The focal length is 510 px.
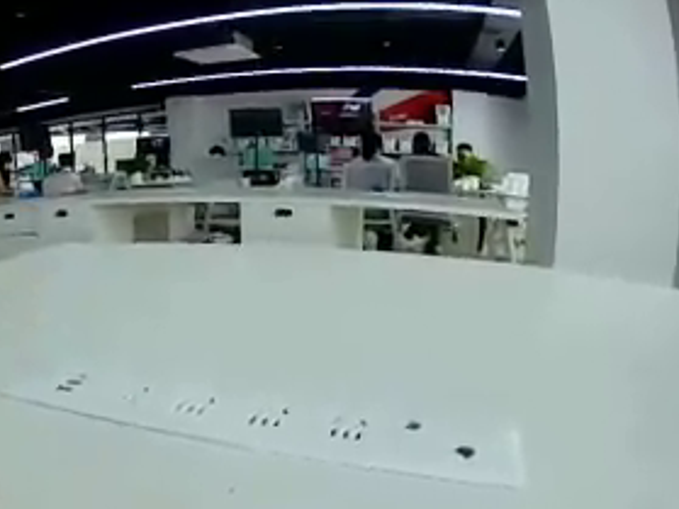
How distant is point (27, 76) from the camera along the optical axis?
178.79 inches

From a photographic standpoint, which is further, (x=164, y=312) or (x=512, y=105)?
(x=512, y=105)

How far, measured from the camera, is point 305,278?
2.192 feet

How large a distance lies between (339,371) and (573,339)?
10.12 inches

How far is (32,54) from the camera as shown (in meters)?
4.386

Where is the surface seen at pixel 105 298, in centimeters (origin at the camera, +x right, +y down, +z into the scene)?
(-26.3, 4.6, 53.9)

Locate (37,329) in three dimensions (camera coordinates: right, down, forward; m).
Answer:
(-0.275, 0.065, 0.411)

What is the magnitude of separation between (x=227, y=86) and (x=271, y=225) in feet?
11.155

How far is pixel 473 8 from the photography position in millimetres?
4005

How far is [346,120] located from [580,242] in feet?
11.780

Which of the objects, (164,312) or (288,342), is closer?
(288,342)

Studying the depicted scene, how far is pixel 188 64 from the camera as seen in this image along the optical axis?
496.2 centimetres

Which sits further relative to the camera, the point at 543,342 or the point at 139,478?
the point at 543,342

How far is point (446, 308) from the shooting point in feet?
1.819

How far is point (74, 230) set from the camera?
249.5cm

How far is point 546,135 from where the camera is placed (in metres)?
2.226

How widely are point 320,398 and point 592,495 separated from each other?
174 mm

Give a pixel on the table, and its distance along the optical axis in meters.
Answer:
(273, 422), 0.271 meters
